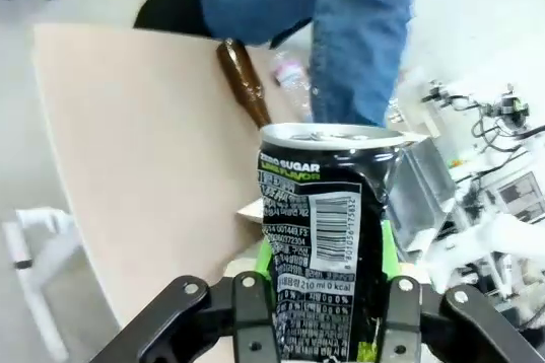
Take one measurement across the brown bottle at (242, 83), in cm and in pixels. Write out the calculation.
Physical span ≈ 5.5 cm
Edge pixels: (232, 88), (258, 77)
Span in pixels = √((258 - 232)² + (88 - 77)²) = 28 px
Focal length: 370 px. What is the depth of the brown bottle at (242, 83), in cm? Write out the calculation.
Depth = focal length × physical span / span in pixels = 370 × 5.5 / 28 = 72.7 cm
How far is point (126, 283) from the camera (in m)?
0.359
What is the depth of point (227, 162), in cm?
58.3
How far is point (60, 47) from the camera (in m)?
0.426
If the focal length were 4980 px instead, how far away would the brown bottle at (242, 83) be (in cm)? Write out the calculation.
Depth = focal length × physical span / span in pixels = 4980 × 5.5 / 28 = 978.2 cm
